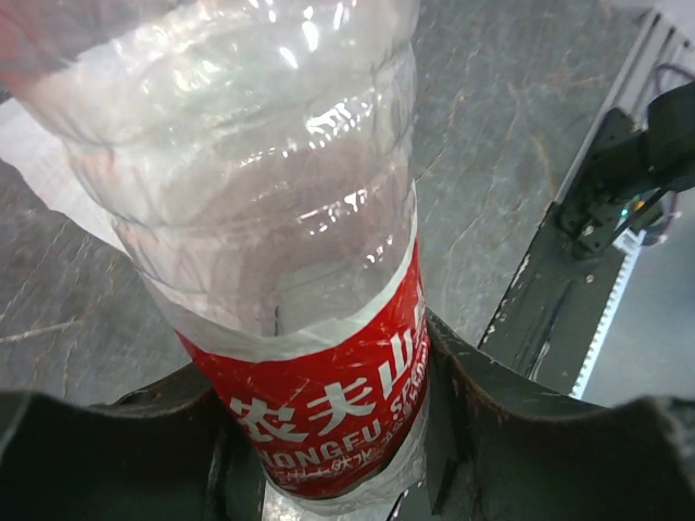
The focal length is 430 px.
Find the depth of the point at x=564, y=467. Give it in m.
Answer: 0.048 m
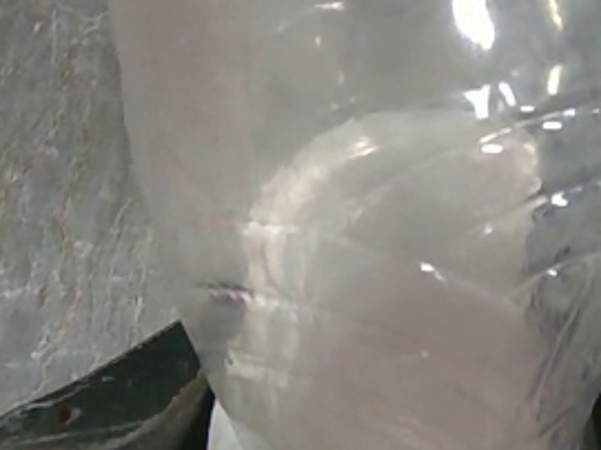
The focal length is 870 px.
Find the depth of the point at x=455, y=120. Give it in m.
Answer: 0.075 m
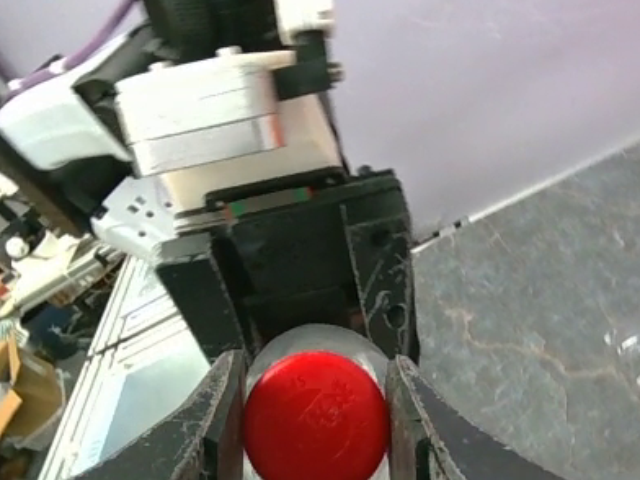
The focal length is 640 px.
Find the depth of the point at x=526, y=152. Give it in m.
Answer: 0.789 m
